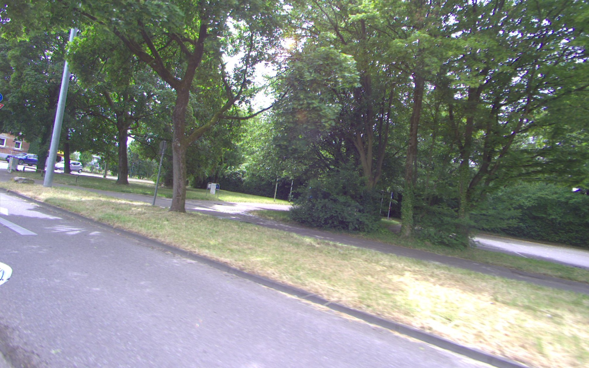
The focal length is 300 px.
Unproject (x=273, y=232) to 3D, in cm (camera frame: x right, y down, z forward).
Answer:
(-75, 129, 1002)

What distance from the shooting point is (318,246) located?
29.3 ft

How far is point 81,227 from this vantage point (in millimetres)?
7631

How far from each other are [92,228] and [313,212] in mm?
9052

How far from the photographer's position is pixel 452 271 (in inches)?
314

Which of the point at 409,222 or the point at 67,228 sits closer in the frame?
the point at 67,228

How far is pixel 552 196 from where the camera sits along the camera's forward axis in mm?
30115

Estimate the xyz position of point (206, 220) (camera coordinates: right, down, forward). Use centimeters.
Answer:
(-300, 93, 1020)

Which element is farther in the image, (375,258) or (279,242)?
(279,242)

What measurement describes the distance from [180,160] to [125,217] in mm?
3010

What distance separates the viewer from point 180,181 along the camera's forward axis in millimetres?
10744

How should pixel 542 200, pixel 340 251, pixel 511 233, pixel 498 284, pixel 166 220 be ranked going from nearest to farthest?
pixel 498 284 → pixel 340 251 → pixel 166 220 → pixel 542 200 → pixel 511 233

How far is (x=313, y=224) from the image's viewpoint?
47.5 feet

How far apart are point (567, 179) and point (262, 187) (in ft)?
140

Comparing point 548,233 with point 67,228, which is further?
point 548,233

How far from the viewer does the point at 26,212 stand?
864 cm

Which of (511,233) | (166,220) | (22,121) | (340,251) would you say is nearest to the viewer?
(340,251)

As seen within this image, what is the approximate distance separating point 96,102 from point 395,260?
33809 mm

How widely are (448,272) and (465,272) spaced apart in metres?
0.60

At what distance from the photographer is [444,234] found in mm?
12983

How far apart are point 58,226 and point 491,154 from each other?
52.0 feet

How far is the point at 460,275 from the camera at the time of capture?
735 centimetres

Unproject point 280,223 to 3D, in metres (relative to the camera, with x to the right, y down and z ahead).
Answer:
(-0.73, 1.44, 14.52)
